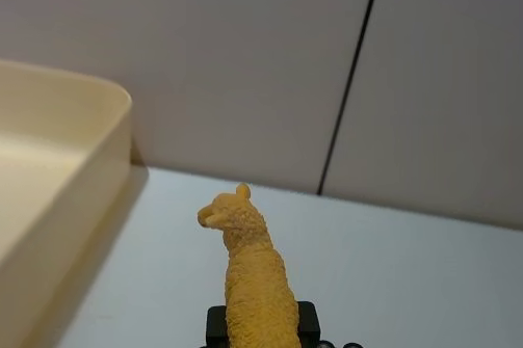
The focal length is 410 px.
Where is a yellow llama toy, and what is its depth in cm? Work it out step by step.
Position in the image: (256, 277)
Edge pixels: (226, 300), (289, 287)
Size in pixels = √((289 − 226)² + (300 − 287)²) = 64 px
True size ≈ 2.6 cm
Distance = focal length × true size ÷ size in pixels = 410 × 2.6 ÷ 64 = 16.7 cm
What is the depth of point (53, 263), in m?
0.250
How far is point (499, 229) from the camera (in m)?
0.404
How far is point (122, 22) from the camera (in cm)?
32.9
